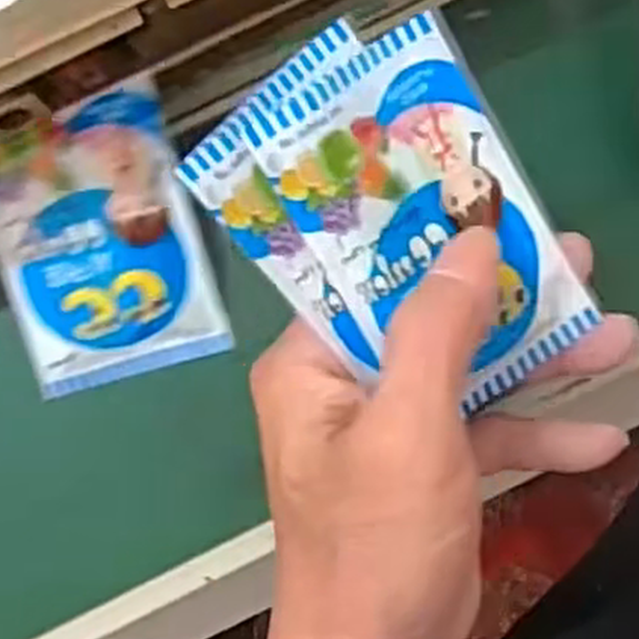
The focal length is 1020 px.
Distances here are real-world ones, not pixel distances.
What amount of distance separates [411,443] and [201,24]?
164mm

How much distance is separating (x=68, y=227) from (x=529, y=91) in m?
0.17

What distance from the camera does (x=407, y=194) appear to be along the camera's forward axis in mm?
279

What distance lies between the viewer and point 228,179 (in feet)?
0.87

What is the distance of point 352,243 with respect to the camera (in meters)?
0.27

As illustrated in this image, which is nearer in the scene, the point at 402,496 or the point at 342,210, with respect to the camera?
the point at 402,496

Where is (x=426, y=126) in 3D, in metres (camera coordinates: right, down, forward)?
(0.030, -0.054, 0.285)

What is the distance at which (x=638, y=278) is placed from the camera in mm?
380

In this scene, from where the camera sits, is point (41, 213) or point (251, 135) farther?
point (41, 213)

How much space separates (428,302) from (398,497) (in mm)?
52

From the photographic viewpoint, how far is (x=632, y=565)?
1.845ft

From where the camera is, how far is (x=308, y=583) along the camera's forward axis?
266 millimetres

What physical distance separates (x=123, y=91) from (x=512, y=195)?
14.3 cm

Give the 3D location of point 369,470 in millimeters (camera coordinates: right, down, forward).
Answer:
(13, 38, 251)

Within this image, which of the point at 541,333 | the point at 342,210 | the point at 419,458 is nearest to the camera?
the point at 419,458

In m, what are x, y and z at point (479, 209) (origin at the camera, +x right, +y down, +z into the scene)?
(0.046, -0.032, 0.291)

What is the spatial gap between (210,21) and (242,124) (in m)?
0.09

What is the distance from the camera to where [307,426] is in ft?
0.89

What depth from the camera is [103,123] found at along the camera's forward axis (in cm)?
35.7

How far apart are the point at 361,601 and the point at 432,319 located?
74mm

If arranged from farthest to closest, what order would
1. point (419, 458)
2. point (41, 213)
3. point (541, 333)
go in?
1. point (41, 213)
2. point (541, 333)
3. point (419, 458)

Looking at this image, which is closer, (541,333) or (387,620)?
(387,620)

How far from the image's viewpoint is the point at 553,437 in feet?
0.98
